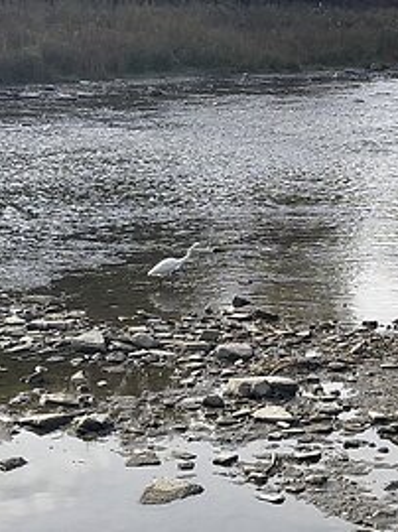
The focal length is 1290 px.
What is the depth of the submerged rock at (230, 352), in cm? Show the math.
Edge pixels: (212, 352), (254, 352)
Physical size ≈ 36.7 cm
Size in pixels = 254 − 212 = 42 px
Distance from the camera = focal length × physical size / size in pixels = 1290 × 36.7 / 42 = 1127.2 cm
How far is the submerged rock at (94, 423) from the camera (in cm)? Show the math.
Edge pixels: (73, 427), (114, 422)
Physical size ≈ 29.6 cm
Size in pixels = √((114 − 73)² + (427 − 422)²) = 41 px
Distance from the camera = focal length × physical size / size in pixels = 1290 × 29.6 / 41 = 931.3 cm
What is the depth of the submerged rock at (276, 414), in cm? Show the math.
Edge pixels: (251, 416), (294, 416)
Physical size ≈ 32.0 cm
Size in pixels = 294 − 251 = 43 px
Distance from the camera = focal length × physical size / size in pixels = 1290 × 32.0 / 43 = 960.0 cm
